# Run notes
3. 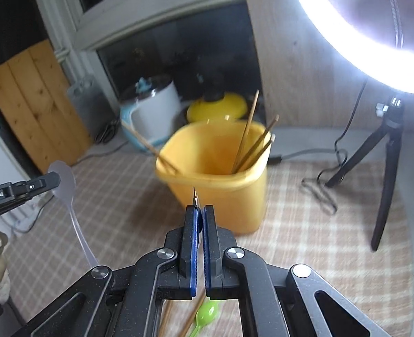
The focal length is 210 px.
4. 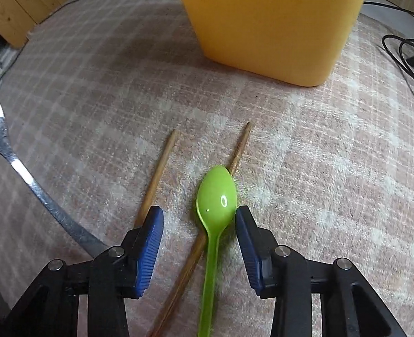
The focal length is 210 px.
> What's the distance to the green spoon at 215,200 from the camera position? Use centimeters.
12.4 cm
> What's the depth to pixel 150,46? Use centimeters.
18.9 cm
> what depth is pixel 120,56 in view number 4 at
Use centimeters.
19.4 cm
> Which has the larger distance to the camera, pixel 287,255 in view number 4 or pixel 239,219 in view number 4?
pixel 239,219 in view number 4
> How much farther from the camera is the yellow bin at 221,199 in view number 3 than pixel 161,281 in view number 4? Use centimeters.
12.5 cm
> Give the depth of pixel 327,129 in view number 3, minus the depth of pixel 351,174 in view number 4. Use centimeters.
32.5 cm
